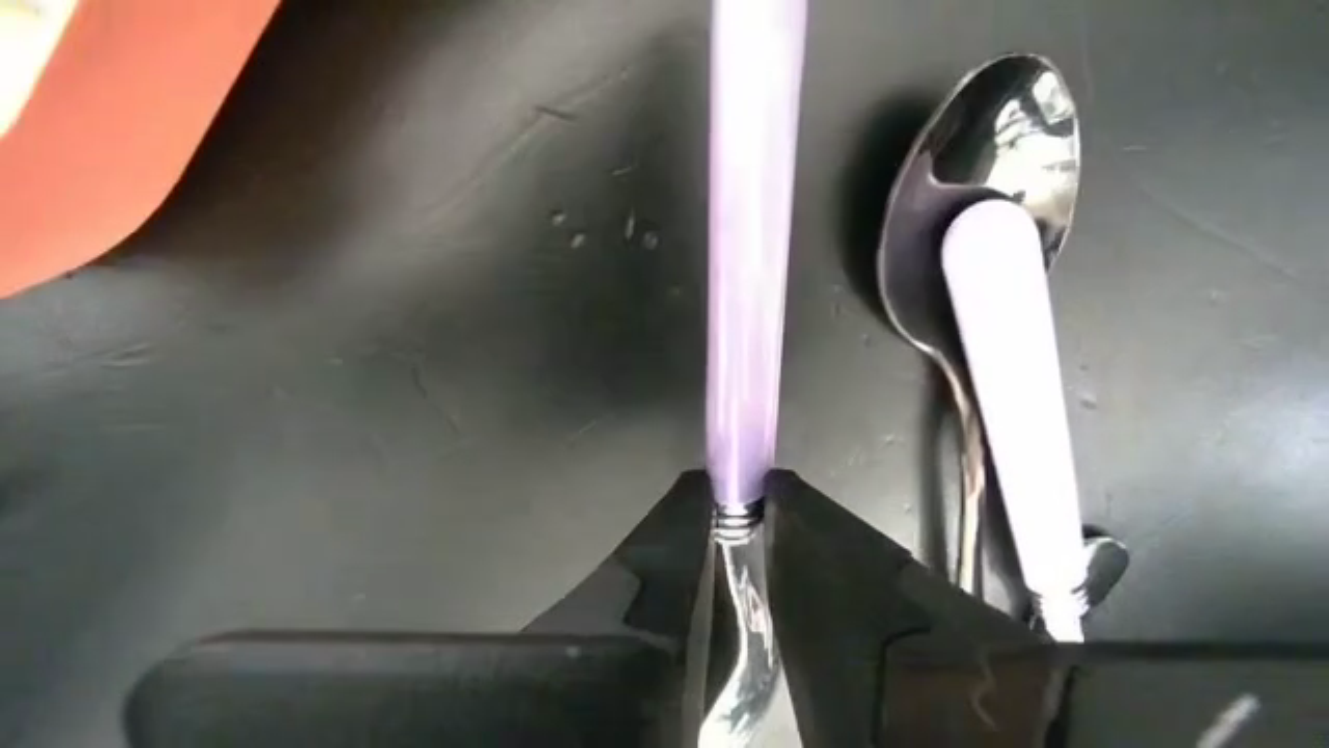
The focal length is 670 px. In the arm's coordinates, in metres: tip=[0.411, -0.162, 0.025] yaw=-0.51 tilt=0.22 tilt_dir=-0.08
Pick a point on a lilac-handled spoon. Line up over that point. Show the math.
Lilac-handled spoon: pixel (742, 248)
Where the gripper would land: (694, 441)
Offset right in the image ≈ -0.002 m
Offset up in the image ≈ 0.040 m
Image right, in the arm's axes = (cos(yaw), sin(yaw)) = (cos(-0.51), sin(-0.51)) = (0.873, -0.488)
Image up, in the arm's axes = (-sin(yaw), cos(yaw)) = (0.488, 0.873)
Move = offset right × image right + offset up × image up = -0.002 × (0.873, -0.488) + 0.040 × (0.488, 0.873) = (0.018, 0.036) m
Target = tip + move = (0.411, -0.162) + (0.018, 0.036) = (0.429, -0.126) m
Length of the move = √(0.018² + 0.036²) = 0.040 m
Lined up before the move (within 0.02 m)? 0.040 ≥ 0.02, so no
